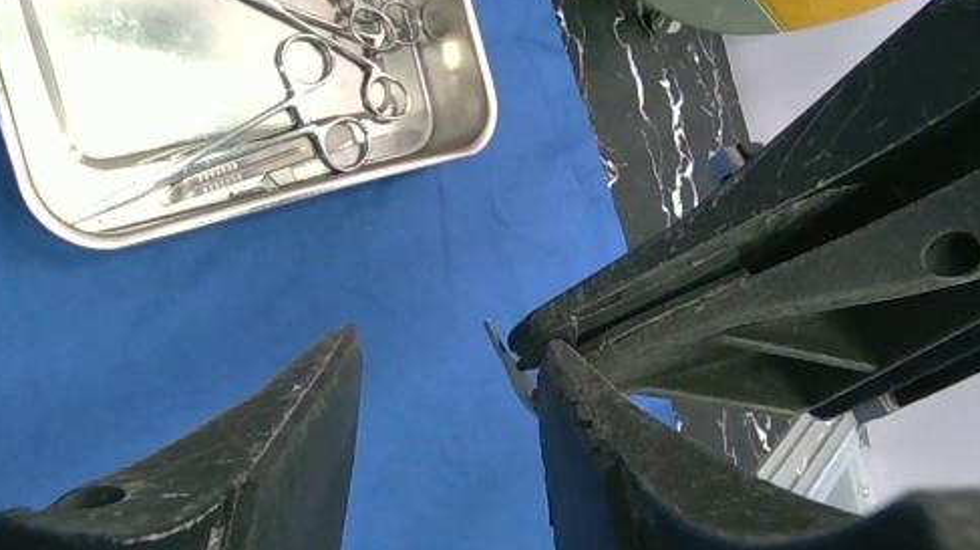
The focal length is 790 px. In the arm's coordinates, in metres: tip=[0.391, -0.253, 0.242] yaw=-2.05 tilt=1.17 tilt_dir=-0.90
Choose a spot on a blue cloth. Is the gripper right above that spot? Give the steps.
Blue cloth: pixel (7, 365)
Where the gripper would land: (64, 349)
Error right in the image ~ -0.020 m
Error up in the image ~ -0.006 m
Image right, in the arm's axes = (cos(yaw), sin(yaw)) = (cos(-2.05), sin(-2.05)) = (-0.461, -0.887)
Image up, in the arm's axes = (-sin(yaw), cos(yaw)) = (0.887, -0.461)
Move = error right * image right + error up * image up = -0.020 * (-0.461, -0.887) + (-0.006) * (0.887, -0.461) = (0.004, 0.021) m
Goal = tip + move = (0.391, -0.253) + (0.004, 0.021) = (0.395, -0.232) m
Length of the move = sqrt(0.004**2 + 0.021**2) = 0.021 m
Lined up (within 0.02 m)? 0.021 >= 0.02, so no
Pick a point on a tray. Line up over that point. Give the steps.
Tray: pixel (117, 63)
Where the gripper would land: (64, 349)
Error right in the image ~ 0.013 m
Error up in the image ~ 0.121 m
Image right, in the arm's axes = (cos(yaw), sin(yaw)) = (cos(-2.05), sin(-2.05)) = (-0.461, -0.887)
Image up, in the arm's axes = (-sin(yaw), cos(yaw)) = (0.887, -0.461)
Move = error right * image right + error up * image up = 0.013 * (-0.461, -0.887) + 0.121 * (0.887, -0.461) = (0.101, -0.067) m
Goal = tip + move = (0.391, -0.253) + (0.101, -0.067) = (0.492, -0.320) m
Length of the move = sqrt(0.101**2 + (-0.067)**2) = 0.121 m
Lined up to begin with (within 0.02 m)? 0.121 >= 0.02, so no
